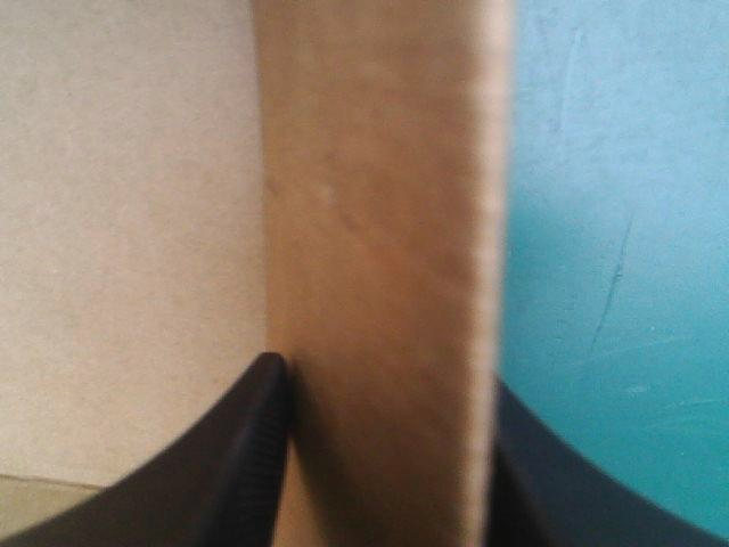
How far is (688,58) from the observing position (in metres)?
0.139

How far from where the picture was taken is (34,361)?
177 millimetres

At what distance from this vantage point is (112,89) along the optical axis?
0.497 ft

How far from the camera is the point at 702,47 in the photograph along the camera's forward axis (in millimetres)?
138

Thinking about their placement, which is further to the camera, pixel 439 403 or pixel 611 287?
pixel 611 287

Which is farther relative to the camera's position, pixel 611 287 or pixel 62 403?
pixel 62 403

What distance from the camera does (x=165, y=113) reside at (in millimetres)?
152

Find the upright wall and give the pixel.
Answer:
(376,205)

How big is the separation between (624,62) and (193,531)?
0.453 ft

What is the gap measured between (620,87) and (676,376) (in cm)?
8.4

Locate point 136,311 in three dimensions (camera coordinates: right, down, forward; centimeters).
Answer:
(-6.8, 1.9, 17.0)

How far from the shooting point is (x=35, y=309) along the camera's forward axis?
17.2cm

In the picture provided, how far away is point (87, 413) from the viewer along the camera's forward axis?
0.594ft

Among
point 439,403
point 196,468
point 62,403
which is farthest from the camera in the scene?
point 62,403

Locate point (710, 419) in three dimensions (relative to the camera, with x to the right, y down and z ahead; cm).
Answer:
(10.1, 5.1, 16.6)

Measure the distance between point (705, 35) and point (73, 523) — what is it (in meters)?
0.159

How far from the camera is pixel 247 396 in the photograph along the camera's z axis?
97 millimetres

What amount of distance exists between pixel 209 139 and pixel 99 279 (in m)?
0.055
